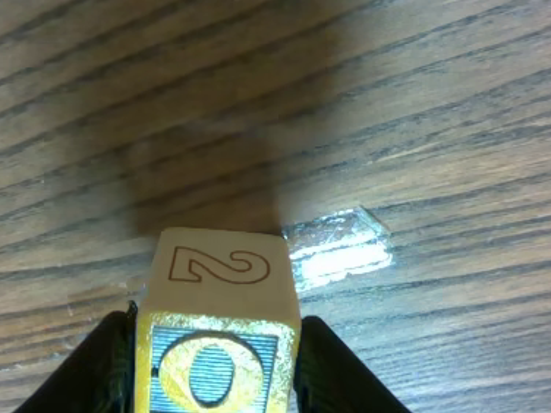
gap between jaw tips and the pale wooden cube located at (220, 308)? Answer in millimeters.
11 mm
